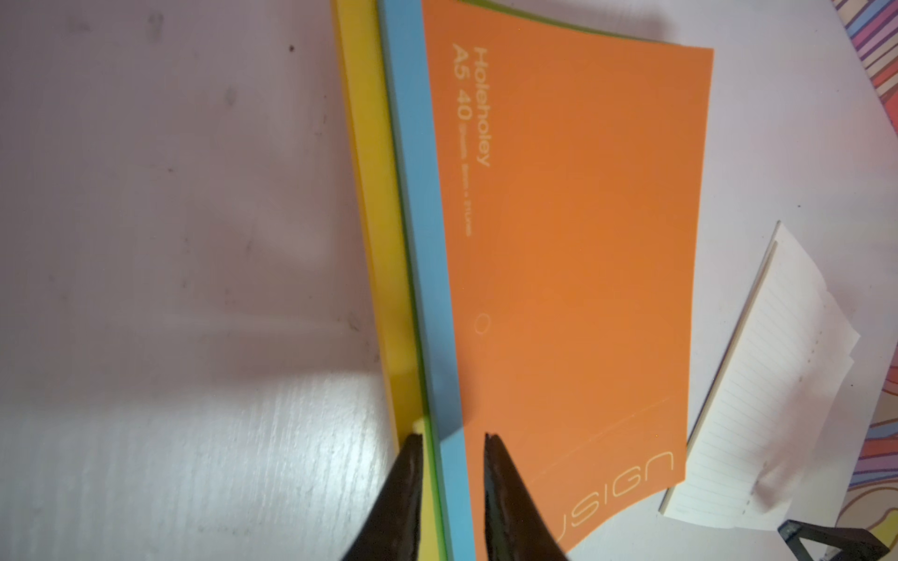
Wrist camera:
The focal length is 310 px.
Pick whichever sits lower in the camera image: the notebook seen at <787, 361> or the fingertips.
The fingertips.
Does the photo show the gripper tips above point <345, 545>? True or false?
True.
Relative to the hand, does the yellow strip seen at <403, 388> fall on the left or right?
Left.
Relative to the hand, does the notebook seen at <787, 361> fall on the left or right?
Right.
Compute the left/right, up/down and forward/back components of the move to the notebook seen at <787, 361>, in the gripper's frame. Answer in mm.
313 mm to the right, then 109 mm down, then 163 mm forward.
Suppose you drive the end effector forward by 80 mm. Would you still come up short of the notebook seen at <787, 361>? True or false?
True.
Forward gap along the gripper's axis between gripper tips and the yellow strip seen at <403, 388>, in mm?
Roughly 6 mm.
